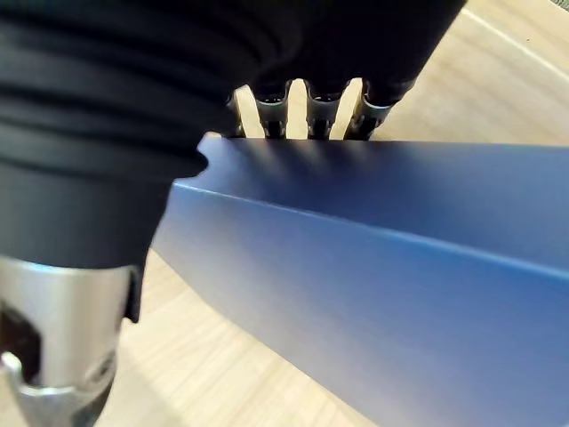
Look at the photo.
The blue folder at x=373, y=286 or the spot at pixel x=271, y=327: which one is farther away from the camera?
the spot at pixel x=271, y=327
